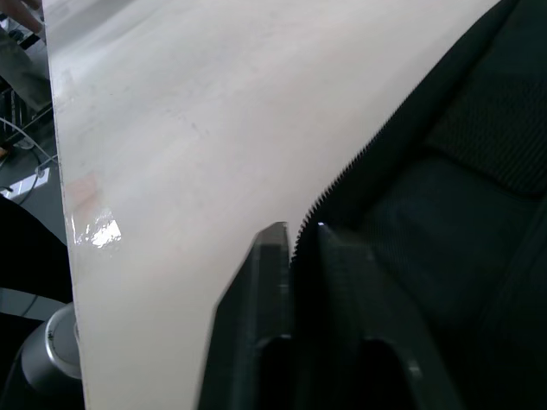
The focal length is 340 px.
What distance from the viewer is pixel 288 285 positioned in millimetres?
66

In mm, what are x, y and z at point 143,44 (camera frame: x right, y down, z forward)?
(-111, -138, 288)

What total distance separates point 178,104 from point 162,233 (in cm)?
10.2

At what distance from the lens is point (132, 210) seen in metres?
0.177

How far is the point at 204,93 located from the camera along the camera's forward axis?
0.713 feet

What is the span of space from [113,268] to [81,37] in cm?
30.5

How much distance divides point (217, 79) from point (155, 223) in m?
0.109

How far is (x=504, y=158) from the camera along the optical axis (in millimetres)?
101

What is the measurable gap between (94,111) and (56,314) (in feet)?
0.485

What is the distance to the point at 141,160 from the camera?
0.200 meters

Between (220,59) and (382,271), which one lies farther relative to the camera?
(220,59)

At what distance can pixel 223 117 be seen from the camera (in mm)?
196

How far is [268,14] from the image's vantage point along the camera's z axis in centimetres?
24.0

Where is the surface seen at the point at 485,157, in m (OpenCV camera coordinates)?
(0.066, -0.015, 0.103)

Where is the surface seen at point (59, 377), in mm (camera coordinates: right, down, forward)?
(-163, 131, 255)

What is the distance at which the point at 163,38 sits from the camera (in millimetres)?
280

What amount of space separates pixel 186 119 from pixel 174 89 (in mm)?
39

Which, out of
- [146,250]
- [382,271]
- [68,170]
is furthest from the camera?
[68,170]

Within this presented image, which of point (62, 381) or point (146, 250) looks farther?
point (62, 381)

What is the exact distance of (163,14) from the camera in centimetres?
30.3

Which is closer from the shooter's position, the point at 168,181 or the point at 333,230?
the point at 333,230

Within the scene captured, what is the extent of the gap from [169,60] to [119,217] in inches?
5.58

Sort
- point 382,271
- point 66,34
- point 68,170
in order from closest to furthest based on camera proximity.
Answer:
point 382,271 → point 68,170 → point 66,34
